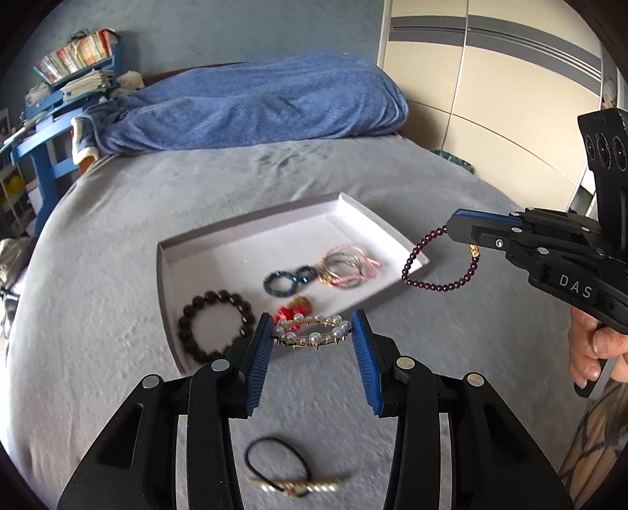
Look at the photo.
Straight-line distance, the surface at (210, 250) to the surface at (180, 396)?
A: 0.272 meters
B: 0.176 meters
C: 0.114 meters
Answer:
A
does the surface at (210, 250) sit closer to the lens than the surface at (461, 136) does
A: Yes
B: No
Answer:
A
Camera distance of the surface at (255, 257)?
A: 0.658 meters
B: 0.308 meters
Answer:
B
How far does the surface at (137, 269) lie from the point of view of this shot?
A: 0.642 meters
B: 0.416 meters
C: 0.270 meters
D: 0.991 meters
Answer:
C
